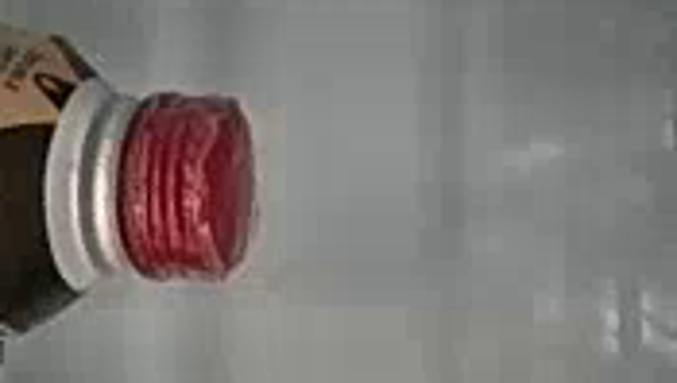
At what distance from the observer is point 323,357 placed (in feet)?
1.05

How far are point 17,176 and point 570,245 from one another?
0.688 ft

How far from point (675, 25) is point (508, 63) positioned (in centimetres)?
5.9

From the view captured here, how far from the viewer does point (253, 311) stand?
323 mm

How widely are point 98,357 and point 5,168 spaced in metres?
0.19

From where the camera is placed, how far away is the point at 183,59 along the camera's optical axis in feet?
1.04

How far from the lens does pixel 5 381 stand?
0.33 m

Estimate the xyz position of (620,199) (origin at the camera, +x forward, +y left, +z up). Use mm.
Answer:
(303, -100, -2)

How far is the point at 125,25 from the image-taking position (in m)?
0.32

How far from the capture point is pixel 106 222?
0.16 metres

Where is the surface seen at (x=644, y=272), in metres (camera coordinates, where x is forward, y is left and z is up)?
(0.304, -0.107, -0.028)

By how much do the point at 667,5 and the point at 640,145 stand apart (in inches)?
1.98

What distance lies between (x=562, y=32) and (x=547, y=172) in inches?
1.98

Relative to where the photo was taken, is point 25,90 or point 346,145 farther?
point 346,145

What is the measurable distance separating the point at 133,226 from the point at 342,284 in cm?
16.5

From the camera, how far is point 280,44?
1.028 feet

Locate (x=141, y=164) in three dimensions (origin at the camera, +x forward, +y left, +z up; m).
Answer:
(0.159, 0.037, 0.005)

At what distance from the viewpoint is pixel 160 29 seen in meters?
0.32

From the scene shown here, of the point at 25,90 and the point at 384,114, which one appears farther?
the point at 384,114

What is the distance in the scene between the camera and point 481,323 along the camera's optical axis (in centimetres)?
31.2
